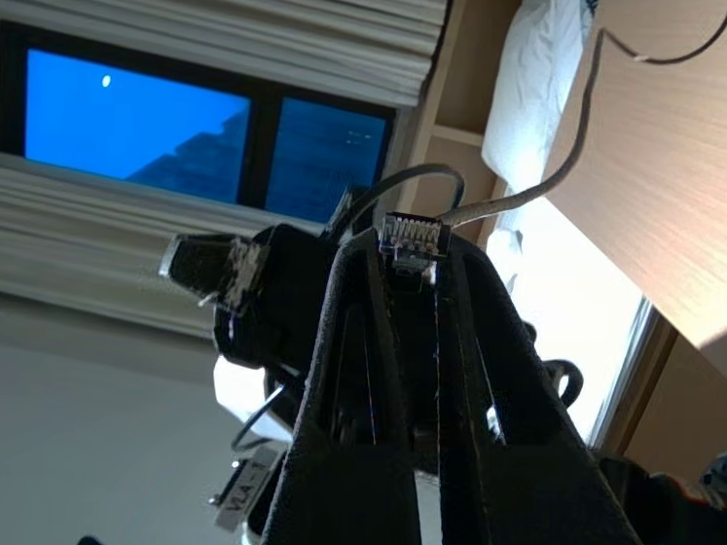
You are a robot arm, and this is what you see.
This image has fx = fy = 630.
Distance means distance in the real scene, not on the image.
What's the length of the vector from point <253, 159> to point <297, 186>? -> around 0.23 metres
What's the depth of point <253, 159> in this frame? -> around 2.86 metres
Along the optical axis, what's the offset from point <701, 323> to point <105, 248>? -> around 2.24 metres
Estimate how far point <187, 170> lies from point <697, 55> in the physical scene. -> around 2.49 metres
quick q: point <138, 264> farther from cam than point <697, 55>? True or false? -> true
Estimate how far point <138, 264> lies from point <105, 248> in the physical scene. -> around 0.17 metres
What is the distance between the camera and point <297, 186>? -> around 2.90 metres
